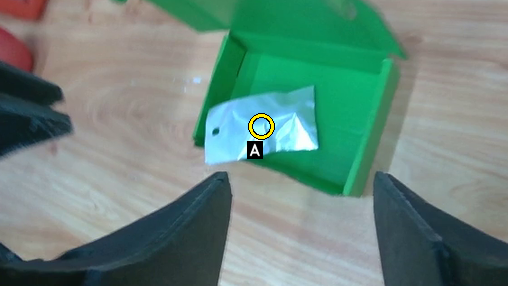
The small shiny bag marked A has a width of 4.2cm.
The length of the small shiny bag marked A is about 7.6cm.
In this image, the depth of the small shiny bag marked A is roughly 25.5cm.
